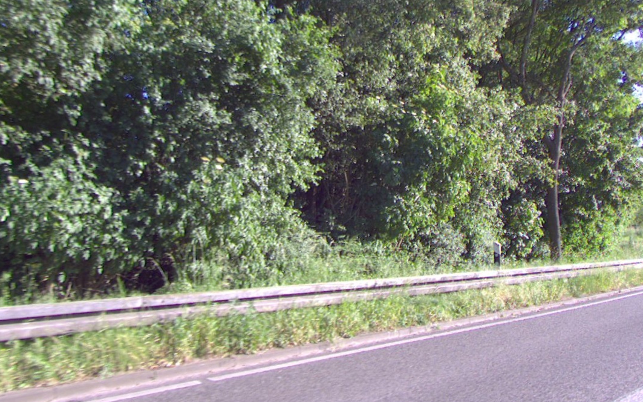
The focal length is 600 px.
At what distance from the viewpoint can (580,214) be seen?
2434cm

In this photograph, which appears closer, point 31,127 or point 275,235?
point 31,127

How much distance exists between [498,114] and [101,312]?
41.1 ft

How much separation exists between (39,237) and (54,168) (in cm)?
99

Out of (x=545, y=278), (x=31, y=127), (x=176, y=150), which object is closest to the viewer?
(x=31, y=127)

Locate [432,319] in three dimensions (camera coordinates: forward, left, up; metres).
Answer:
(9.23, -1.66, -1.73)

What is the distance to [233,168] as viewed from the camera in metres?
9.68

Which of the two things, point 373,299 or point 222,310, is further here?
point 373,299

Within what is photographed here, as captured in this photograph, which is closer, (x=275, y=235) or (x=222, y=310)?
(x=222, y=310)

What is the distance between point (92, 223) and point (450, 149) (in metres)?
7.90

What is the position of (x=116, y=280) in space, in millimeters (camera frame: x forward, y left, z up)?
(10062, 3550, -1313)

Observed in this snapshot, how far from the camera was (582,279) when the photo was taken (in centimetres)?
1449

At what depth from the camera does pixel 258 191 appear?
1050 cm

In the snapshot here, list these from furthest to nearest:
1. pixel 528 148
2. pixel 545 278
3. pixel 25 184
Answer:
pixel 528 148 → pixel 545 278 → pixel 25 184

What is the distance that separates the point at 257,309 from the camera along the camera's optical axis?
7.30 metres

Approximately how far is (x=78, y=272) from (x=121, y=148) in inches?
83.4

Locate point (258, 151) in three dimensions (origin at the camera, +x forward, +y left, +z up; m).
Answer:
(10.52, 1.12, 0.83)

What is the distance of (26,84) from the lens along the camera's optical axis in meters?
8.61

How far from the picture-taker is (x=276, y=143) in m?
10.9

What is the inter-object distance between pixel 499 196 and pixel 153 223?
1394 centimetres

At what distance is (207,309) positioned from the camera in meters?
6.56

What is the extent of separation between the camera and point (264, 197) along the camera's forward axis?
1076 cm

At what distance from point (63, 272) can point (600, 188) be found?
20413 mm
